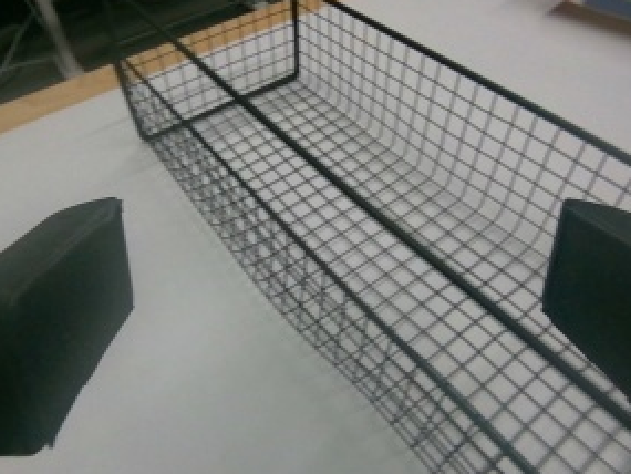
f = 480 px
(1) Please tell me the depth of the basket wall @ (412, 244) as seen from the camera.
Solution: 14.0 cm
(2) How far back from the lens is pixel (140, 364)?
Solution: 24.5 cm
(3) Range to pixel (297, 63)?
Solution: 40.0 cm
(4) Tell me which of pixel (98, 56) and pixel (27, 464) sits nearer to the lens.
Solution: pixel (27, 464)
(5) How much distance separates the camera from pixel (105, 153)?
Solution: 35.2 cm
